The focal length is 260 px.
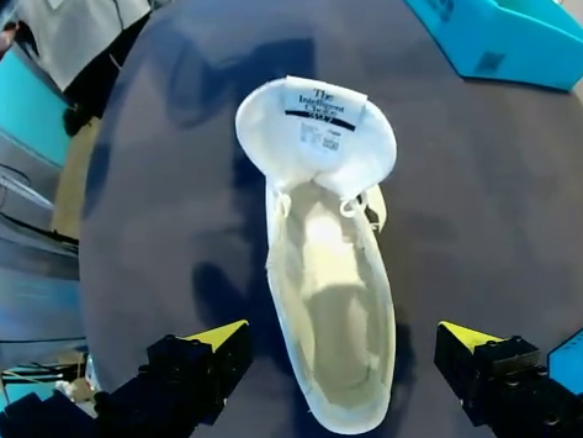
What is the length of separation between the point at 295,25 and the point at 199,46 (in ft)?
0.608

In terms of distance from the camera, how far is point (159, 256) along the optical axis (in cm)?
28.9

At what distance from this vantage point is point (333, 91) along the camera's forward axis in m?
0.101

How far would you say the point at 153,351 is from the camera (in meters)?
0.078

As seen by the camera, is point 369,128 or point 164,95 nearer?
point 369,128

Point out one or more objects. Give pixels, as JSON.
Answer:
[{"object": "shoe", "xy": [330, 299]}]

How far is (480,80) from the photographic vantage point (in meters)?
0.275

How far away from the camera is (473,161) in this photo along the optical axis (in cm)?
24.7

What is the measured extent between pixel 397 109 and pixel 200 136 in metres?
0.256

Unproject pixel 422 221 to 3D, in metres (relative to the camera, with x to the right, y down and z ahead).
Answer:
(0.133, 0.002, 0.242)

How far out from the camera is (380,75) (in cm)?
30.1

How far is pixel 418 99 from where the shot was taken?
282 millimetres

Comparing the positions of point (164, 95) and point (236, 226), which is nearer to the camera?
point (236, 226)

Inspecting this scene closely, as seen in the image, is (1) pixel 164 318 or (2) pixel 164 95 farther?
(2) pixel 164 95

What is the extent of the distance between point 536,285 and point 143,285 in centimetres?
48.0

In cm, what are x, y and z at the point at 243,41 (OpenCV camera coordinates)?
(-10.0, -30.7, 37.3)

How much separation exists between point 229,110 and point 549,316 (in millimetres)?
493

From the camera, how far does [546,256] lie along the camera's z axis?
0.647 feet
